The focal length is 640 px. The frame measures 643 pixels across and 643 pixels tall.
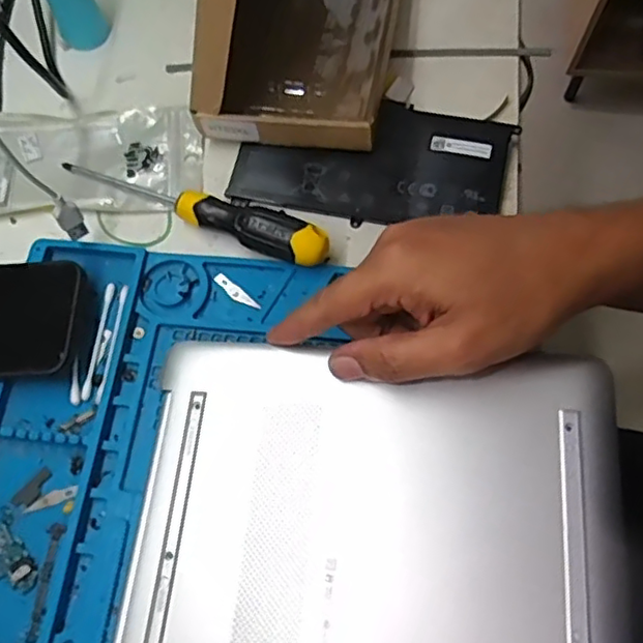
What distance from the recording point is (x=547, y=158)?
152.8cm

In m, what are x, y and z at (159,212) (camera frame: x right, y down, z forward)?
(-0.111, -0.075, 0.439)

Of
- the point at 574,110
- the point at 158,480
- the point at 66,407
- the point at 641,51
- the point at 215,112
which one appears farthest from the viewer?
the point at 574,110

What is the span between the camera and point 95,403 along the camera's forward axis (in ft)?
1.275

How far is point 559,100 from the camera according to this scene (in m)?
1.408

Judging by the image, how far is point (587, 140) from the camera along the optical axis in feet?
4.765

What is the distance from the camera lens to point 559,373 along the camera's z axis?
32.0cm

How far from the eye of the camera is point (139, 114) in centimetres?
47.7

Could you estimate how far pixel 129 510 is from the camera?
1.184ft

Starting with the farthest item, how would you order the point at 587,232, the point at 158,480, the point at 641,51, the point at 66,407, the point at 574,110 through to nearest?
the point at 574,110 → the point at 641,51 → the point at 66,407 → the point at 158,480 → the point at 587,232

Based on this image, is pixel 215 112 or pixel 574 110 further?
pixel 574 110

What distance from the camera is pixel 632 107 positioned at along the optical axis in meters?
1.325

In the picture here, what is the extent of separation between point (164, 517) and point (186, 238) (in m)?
0.185

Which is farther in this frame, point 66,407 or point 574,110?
point 574,110

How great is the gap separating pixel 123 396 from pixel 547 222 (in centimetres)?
25.9

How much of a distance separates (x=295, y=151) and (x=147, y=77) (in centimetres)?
14.3

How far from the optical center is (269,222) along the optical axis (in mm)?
405

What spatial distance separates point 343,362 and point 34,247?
228mm

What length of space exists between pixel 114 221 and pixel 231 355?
148 mm

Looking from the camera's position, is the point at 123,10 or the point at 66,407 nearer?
the point at 66,407

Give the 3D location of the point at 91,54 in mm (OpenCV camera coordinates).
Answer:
(-180, -209, 499)

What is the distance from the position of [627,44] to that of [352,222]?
1136 millimetres

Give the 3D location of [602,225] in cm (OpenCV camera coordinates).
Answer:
(13.7, -4.7, 31.3)
